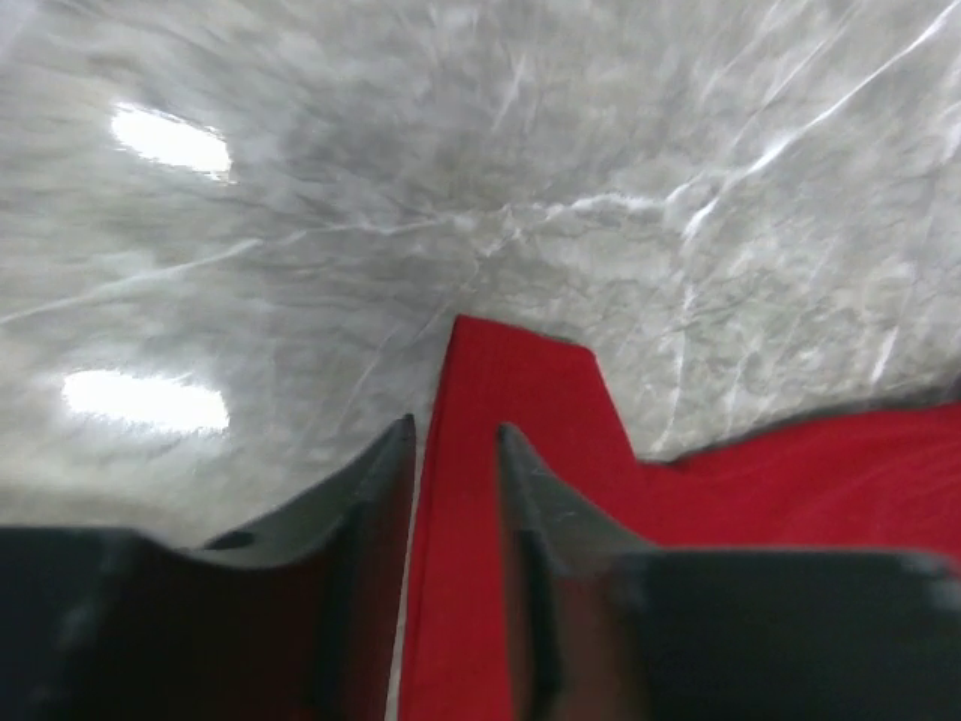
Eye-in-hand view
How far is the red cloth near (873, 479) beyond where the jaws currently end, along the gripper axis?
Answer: Approximately 3.0 in.
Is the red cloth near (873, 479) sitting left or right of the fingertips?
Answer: Right.
